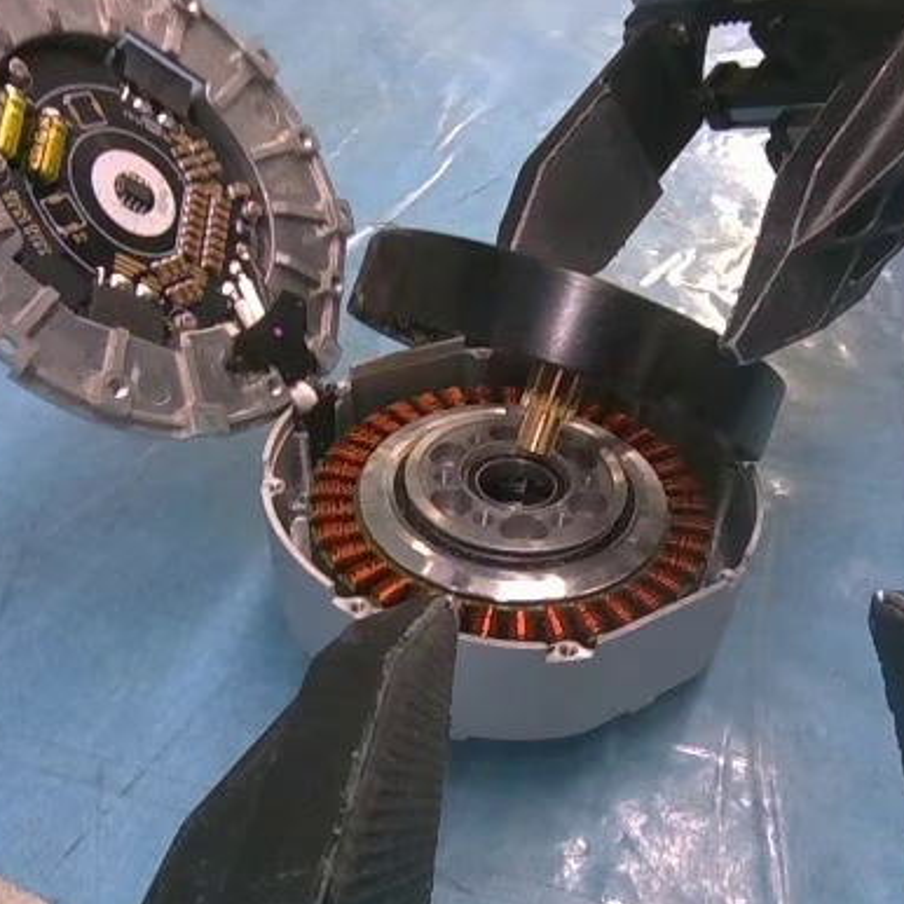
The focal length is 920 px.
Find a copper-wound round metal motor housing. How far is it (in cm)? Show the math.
Location: (593, 565)
Edge pixels: (263, 470), (724, 629)
Span in the image = sqrt((724 - 263)**2 + (629 - 470)**2) = 488 px
Real span ~ 8.7 cm
Depth = focal length * real span / span in the image = 920 * 8.7 / 488 = 16.4 cm
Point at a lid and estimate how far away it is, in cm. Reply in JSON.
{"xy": [87, 172], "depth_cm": 15.5}
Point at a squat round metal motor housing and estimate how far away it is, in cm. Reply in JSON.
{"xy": [521, 689], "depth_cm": 14.7}
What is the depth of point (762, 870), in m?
0.153
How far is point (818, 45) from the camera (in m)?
0.167
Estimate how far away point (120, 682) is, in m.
0.165
